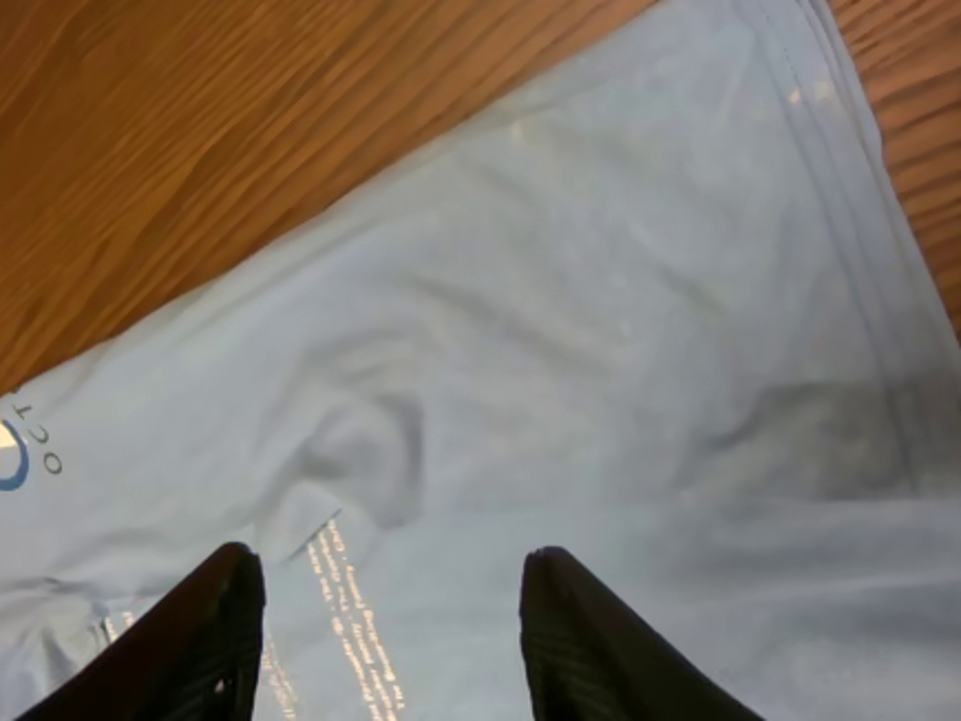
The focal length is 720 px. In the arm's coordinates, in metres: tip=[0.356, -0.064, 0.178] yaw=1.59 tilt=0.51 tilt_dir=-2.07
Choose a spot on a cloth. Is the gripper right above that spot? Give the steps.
Cloth: pixel (595, 346)
Spot straight below the gripper: (617, 332)
Error right in the picture ≈ -0.007 m
Error up in the picture ≈ -0.006 m
Picture right, in the arm's axes = (cos(yaw), sin(yaw)) = (cos(1.59), sin(1.59)) = (-0.019, 1.000)
Picture up, in the arm's axes = (-sin(yaw), cos(yaw)) = (-1.000, -0.019)
Move = error right * picture right + error up * picture up = -0.007 * (-0.019, 1.000) + (-0.006) * (-1.000, -0.019) = (0.006, -0.007) m
Goal = tip + move = (0.356, -0.064) + (0.006, -0.007) = (0.362, -0.071) m
Length of the move = sqrt(0.006^2 + (-0.007)^2) = 0.009 m
Lined up (within 0.02 m)? 0.009 < 0.02, so yes
